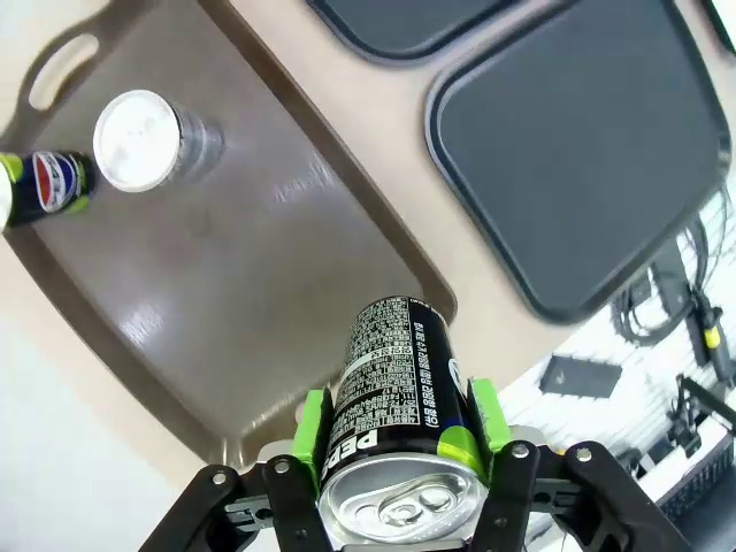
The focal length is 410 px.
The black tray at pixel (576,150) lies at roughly 0.333 meters from the camera.
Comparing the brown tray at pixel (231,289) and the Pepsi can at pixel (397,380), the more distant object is the brown tray.
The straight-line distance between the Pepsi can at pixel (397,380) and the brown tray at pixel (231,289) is 0.256 meters.
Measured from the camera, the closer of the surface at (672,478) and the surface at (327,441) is the surface at (327,441).
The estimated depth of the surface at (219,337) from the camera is 0.351 meters.
